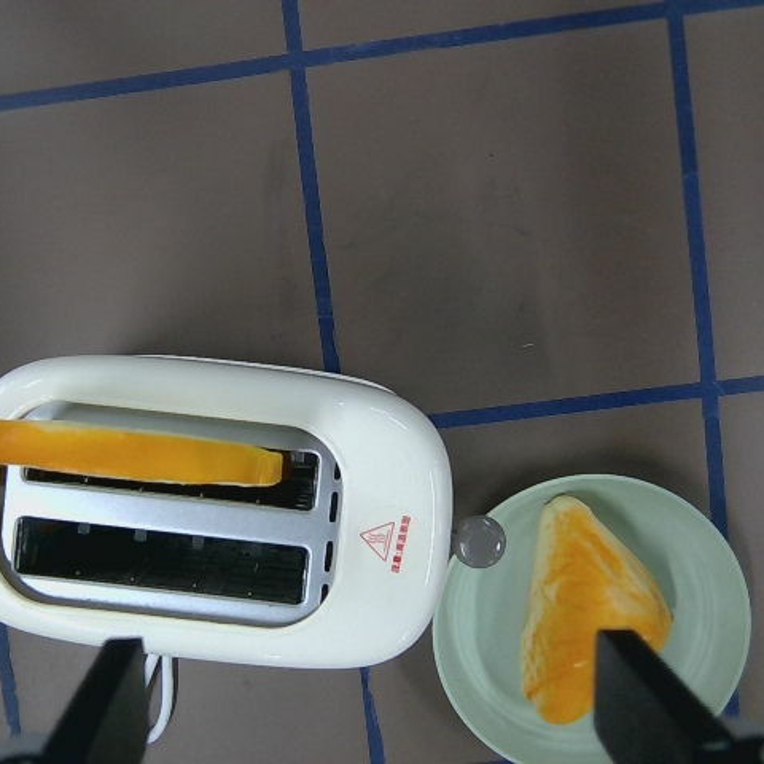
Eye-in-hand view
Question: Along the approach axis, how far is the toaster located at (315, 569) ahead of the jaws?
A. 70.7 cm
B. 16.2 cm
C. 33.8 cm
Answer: B

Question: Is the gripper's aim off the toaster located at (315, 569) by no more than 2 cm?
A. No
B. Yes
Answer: A

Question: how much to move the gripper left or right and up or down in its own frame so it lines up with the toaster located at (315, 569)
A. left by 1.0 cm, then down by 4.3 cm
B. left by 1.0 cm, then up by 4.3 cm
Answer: A

